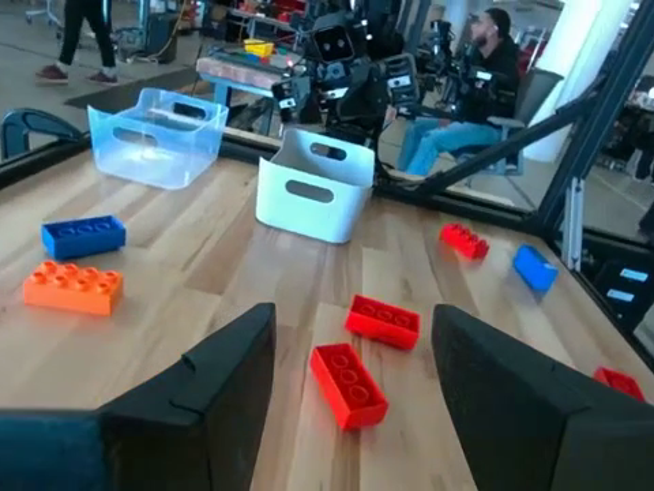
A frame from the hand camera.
To make the red block near 383,322 bump the orange block near 68,287 by a sideways shove, should the shove go leftward or rightward, as the camera sees it?
Leftward.

If the picture were mirrored top-to-bottom, would the red block near 383,322 then sit nearer the bottom edge than the blue block near 81,237?
No.

Taking x to grow rightward, would the offset dx = x_centre - x_object for the blue block near 81,237 be positive or negative?
Positive.

Horizontally in the camera view, the space between the red block near 383,322 and the orange block near 68,287 lies on which side of the red block near 383,322, right or left?
Left.

